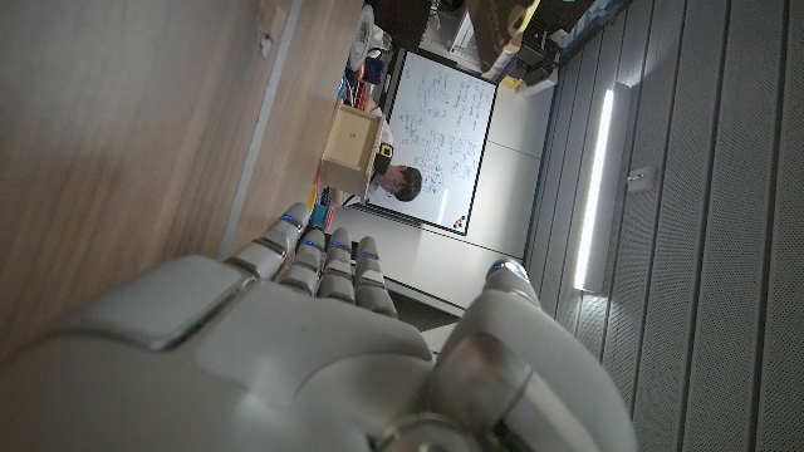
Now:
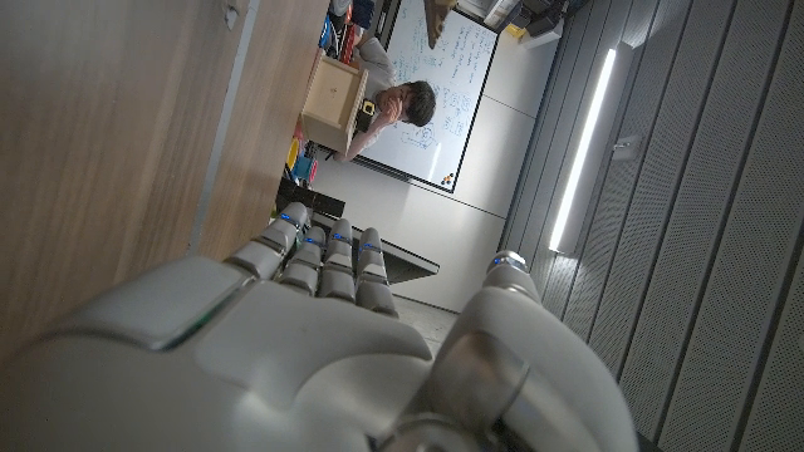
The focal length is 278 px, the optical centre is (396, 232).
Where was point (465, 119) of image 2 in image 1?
[472, 164]
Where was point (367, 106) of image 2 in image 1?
[385, 149]
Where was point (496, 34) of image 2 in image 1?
[495, 86]
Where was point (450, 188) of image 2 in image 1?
[463, 231]
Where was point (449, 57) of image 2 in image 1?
[451, 108]
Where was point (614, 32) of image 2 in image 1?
[608, 74]
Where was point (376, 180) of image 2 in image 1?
[388, 227]
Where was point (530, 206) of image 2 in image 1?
[547, 244]
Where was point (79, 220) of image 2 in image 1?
[79, 255]
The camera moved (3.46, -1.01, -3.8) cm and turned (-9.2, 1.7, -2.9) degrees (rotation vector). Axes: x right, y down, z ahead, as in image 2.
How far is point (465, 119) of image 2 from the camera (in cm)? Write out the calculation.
Same point in image 1: (472, 164)
Lens distortion: small, but non-square pixels can throw off triangulation
Estimated depth ≈ 205.5 cm
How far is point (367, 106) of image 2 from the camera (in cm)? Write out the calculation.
Same point in image 1: (385, 149)
Lens distortion: small, but non-square pixels can throw off triangulation
Estimated depth ≈ 66.1 cm
